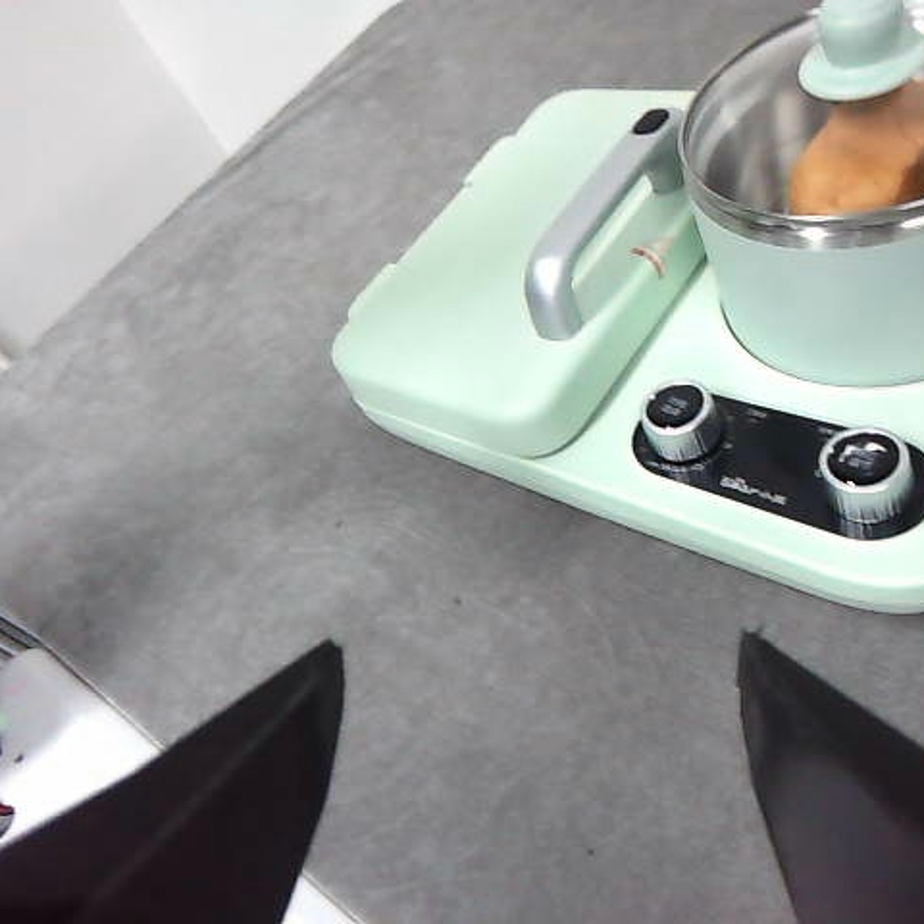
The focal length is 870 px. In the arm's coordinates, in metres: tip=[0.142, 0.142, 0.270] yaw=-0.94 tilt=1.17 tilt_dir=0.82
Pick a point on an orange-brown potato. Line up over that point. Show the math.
Orange-brown potato: at (876, 153)
Where the gripper would land: below the image
Error right in the image ≈ 0.099 m
Error up in the image ≈ 0.267 m
Image right, in the arm's axes = (cos(yaw), sin(yaw)) = (cos(-0.94), sin(-0.94)) = (0.590, -0.808)
Image up, in the arm's axes = (-sin(yaw), cos(yaw)) = (0.808, 0.590)
Move = error right · image right + error up · image up = 0.099 · (0.590, -0.808) + 0.267 · (0.808, 0.590) = (0.274, 0.078) m
Goal = tip + move = (0.142, 0.142) + (0.274, 0.078) = (0.416, 0.220) m
Length of the move = √(0.274² + 0.078²) = 0.285 m
Lined up already (within 0.02 m)? 0.285 ≥ 0.02, so no
